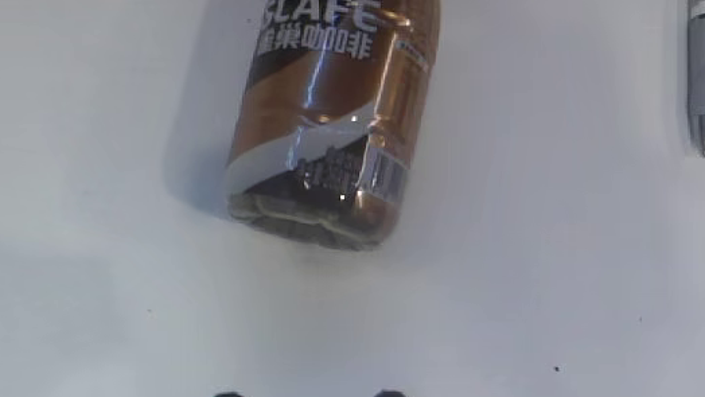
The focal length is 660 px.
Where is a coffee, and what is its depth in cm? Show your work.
Position in the image: (330, 100)
Endpoints: (248, 76), (421, 115)
Apparent span = √((421 - 248)² + (115 - 76)²) = 177 px
Actual span ≈ 5.5 cm
Depth = focal length · actual span / apparent span = 660 · 5.5 / 177 = 20.5 cm
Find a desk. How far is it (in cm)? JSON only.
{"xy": [28, 236], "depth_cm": 23.5}
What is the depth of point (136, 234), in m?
0.240
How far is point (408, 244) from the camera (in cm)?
25.3
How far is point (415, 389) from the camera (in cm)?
25.2
